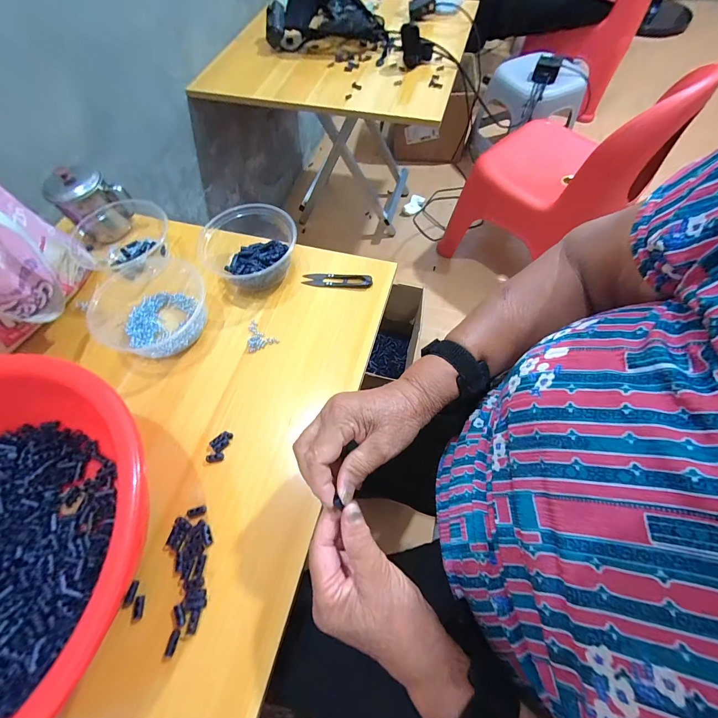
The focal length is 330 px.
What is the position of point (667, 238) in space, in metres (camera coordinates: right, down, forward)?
(0.178, -0.070, 0.191)

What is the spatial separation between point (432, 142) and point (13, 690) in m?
1.628

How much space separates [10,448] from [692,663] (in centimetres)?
56.9

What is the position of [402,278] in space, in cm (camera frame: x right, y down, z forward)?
(14.9, -27.5, 112.8)

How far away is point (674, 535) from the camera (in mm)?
149

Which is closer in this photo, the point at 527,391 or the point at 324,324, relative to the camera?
the point at 527,391

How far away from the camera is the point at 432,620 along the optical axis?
0.779 ft

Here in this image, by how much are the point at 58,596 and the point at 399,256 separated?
1121 mm

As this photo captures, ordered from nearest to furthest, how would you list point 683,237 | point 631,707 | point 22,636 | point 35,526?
1. point 631,707
2. point 683,237
3. point 22,636
4. point 35,526

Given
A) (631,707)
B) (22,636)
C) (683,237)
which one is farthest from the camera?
(22,636)

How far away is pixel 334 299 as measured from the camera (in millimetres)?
477

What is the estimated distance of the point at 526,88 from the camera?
3.560 feet

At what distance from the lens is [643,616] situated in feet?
0.500

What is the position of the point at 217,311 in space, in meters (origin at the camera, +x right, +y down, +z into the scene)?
(-0.206, -0.069, 0.478)

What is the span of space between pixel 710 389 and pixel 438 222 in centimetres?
121.7

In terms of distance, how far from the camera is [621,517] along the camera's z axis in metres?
0.167

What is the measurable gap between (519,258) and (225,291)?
0.988m

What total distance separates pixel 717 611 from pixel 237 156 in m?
1.297

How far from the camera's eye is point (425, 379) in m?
0.300

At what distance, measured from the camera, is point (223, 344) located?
453mm

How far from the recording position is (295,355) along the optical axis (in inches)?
17.73

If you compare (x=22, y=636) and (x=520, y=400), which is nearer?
(x=520, y=400)

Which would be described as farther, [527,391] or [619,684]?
[527,391]
